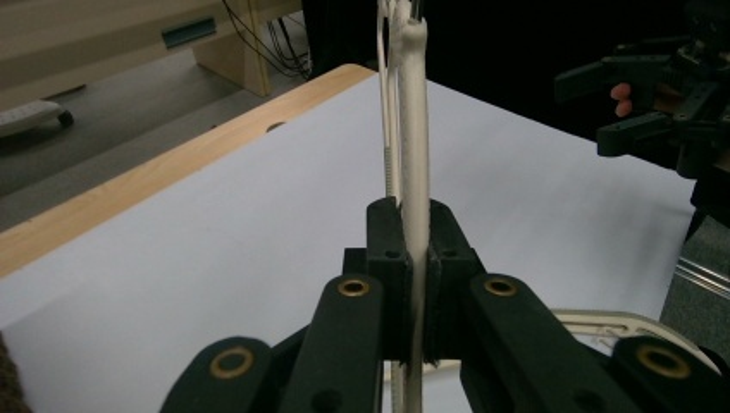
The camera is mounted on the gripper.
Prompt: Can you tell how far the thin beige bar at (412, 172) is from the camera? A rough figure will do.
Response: about 8 centimetres

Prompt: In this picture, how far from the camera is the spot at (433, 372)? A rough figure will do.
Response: about 30 centimetres

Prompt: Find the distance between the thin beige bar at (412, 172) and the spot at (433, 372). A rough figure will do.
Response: about 26 centimetres

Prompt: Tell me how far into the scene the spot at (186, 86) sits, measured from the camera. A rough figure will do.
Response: about 184 centimetres

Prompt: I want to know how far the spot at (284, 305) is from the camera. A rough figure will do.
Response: about 34 centimetres

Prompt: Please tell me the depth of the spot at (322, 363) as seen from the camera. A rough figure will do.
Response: about 5 centimetres

